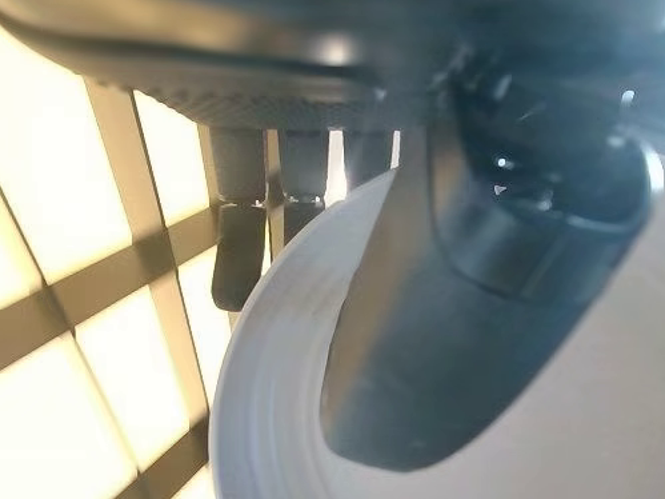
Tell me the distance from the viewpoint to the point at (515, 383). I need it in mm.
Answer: 77
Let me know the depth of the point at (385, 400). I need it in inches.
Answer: 3.4
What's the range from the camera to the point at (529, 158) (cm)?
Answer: 6.0
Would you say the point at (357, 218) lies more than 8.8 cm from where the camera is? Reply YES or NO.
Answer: YES
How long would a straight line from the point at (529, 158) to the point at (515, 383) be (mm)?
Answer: 44
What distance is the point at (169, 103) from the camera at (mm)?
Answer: 75
